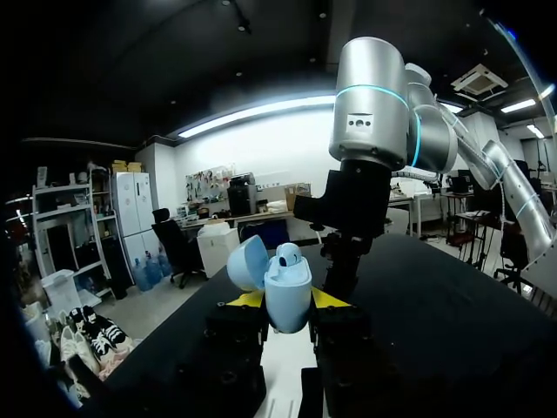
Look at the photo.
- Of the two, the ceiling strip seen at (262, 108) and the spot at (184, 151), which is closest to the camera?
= ceiling strip seen at (262, 108)
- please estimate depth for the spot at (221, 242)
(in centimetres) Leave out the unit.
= 212.5
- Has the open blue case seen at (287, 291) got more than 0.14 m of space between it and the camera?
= no
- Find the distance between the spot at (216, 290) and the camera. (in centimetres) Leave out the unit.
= 42.0
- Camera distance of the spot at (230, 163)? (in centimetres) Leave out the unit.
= 319.4
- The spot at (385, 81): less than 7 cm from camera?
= no
